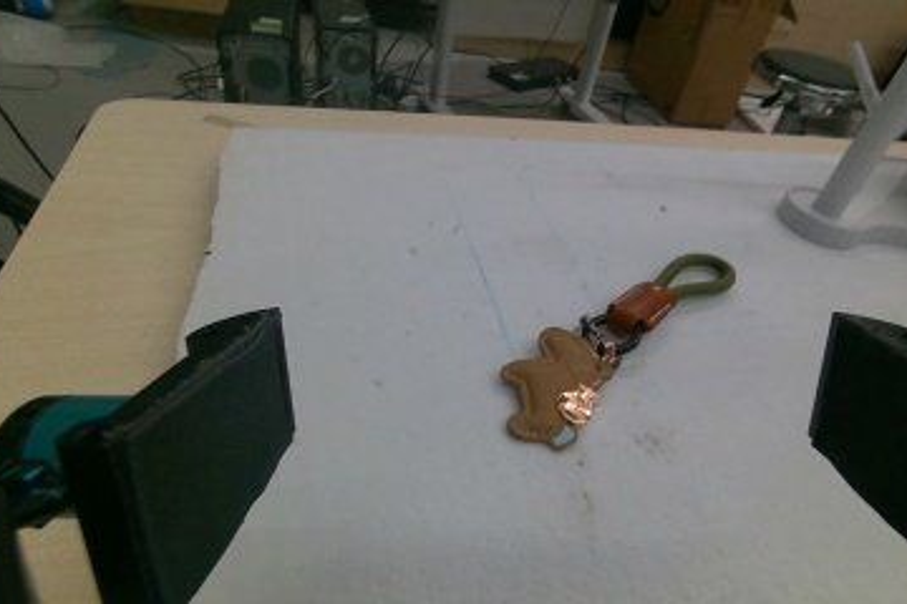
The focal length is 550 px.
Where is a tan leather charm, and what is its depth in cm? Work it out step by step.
Location: (558, 381)
Edge pixels: (510, 365), (591, 410)
Size in pixels = √((591 − 510)² + (410 − 365)²) = 93 px
Physical size ≈ 3.8 cm
Depth = focal length × physical size ÷ size in pixels = 550 × 3.8 ÷ 93 = 22.5 cm
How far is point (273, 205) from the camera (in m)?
0.295
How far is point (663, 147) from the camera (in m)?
0.447
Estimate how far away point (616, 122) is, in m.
2.201
